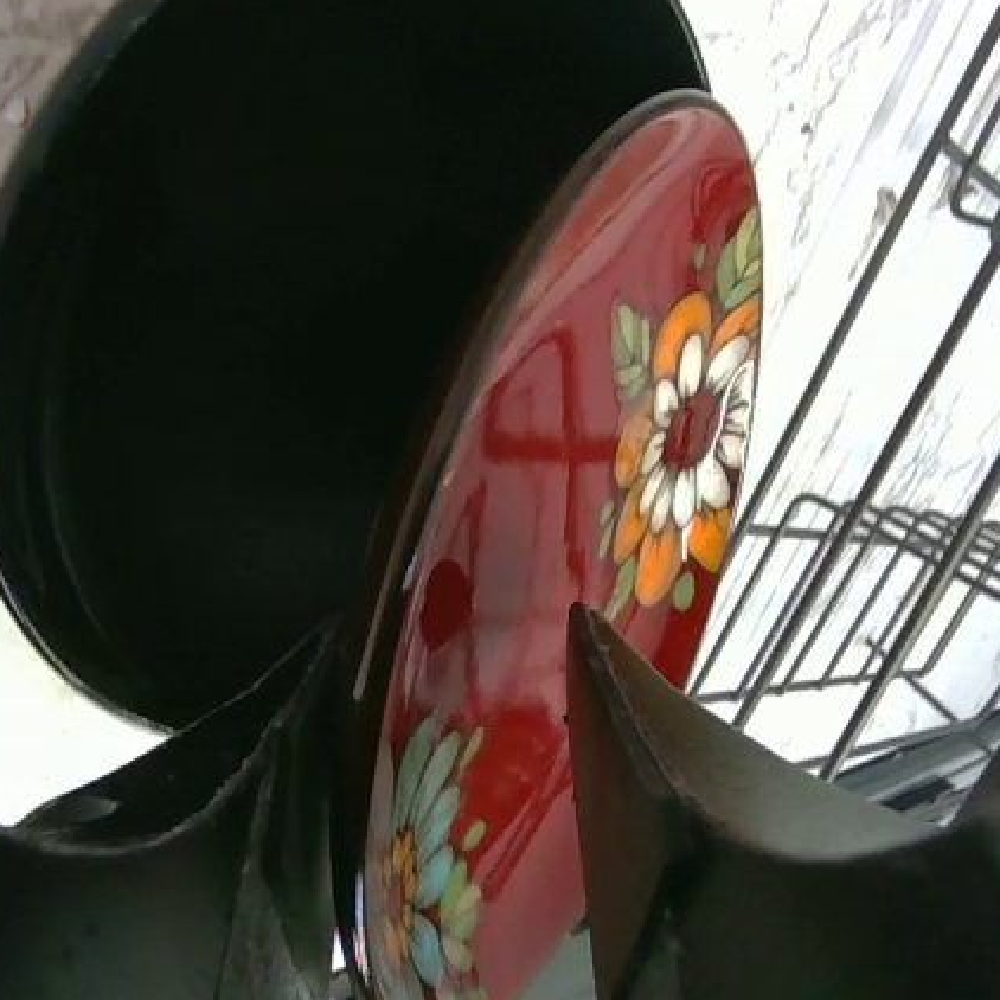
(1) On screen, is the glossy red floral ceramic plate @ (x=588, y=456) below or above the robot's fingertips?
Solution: In the photo, the glossy red floral ceramic plate @ (x=588, y=456) is above the robot's fingertips.
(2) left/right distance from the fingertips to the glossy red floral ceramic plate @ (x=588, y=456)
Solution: Lining my fingers up with the glossy red floral ceramic plate takes a sideways move of 2.1cm right.
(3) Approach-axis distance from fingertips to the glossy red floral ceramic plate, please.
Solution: The approach-axis offset between the TCP and the glossy red floral ceramic plate is 2.7cm.
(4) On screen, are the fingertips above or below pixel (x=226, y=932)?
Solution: In the image, the fingertips are above pixel (x=226, y=932).
